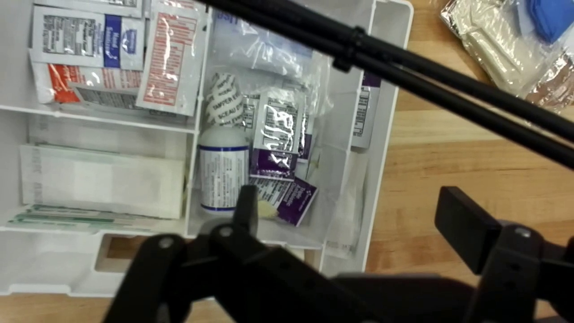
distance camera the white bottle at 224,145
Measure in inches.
Close to 9 inches.
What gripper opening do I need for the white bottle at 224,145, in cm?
Roughly 3 centimetres.
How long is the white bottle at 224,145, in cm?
It's about 6 centimetres long.
